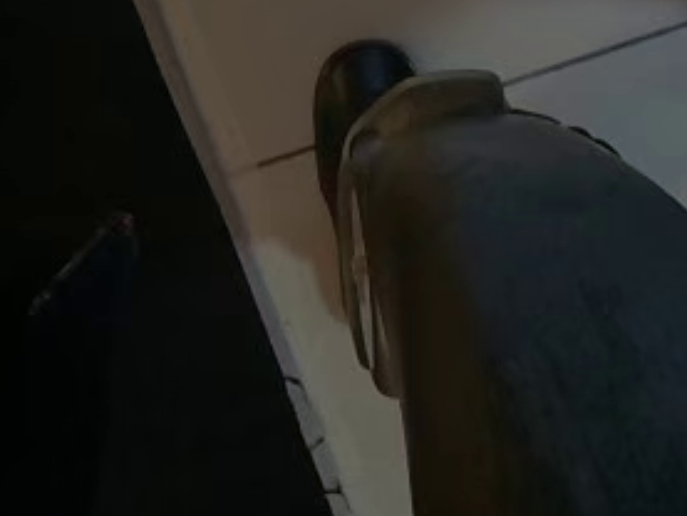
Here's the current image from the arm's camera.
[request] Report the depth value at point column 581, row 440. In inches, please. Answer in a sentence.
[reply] The distance between the lens and point column 581, row 440 is 5.0 in.
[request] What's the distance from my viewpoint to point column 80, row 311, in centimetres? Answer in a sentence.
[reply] Measured from the camera, point column 80, row 311 is 9.6 cm away.
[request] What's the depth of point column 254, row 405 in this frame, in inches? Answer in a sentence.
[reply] Looking through the camera, point column 254, row 405 is about 25.6 in away.
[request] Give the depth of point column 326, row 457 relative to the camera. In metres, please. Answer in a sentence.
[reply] Looking through the camera, point column 326, row 457 is about 0.670 m away.
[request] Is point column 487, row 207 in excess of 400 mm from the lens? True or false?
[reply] False.
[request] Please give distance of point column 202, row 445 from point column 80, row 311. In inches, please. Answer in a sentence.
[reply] The 3D distance between point column 202, row 445 and point column 80, row 311 comes to 22.6 in.
